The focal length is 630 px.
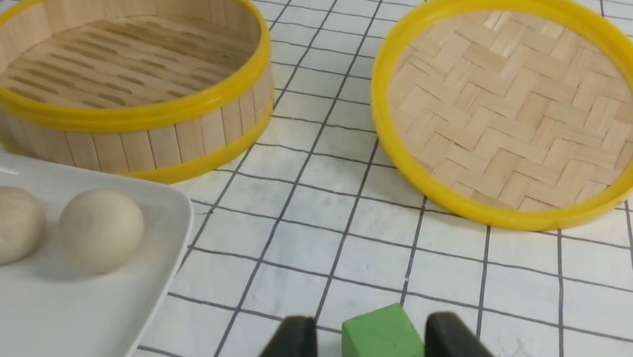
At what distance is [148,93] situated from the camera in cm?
50.4

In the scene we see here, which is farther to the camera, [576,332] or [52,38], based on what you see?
[52,38]

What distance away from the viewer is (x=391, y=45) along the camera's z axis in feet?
1.599

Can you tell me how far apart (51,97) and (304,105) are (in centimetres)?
19.8

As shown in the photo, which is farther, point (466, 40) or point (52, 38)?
point (52, 38)

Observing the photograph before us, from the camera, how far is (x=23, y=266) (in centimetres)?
40.3

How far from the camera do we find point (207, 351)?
36.0 centimetres

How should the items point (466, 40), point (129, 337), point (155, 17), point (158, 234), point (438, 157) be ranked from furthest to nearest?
1. point (155, 17)
2. point (466, 40)
3. point (438, 157)
4. point (158, 234)
5. point (129, 337)

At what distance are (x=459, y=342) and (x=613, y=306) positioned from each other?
1.078 ft

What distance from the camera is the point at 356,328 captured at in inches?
12.95

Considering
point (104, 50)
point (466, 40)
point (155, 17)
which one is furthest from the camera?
point (155, 17)

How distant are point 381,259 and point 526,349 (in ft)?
0.347

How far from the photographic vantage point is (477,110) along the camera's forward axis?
482 millimetres

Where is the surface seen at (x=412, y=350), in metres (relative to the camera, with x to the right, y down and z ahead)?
(0.049, 0.088, 0.319)

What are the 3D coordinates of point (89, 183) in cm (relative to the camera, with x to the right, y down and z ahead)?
(-15.7, 0.3, 44.7)

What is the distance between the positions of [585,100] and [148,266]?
0.346 meters

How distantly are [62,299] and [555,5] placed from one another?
1.373 feet

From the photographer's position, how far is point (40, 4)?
0.542 meters

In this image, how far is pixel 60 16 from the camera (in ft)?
1.832

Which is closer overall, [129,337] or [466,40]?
[129,337]

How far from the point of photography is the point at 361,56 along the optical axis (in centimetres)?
61.1

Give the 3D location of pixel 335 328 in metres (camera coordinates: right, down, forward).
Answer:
(0.012, 0.089, 0.372)

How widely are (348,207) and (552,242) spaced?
142 millimetres
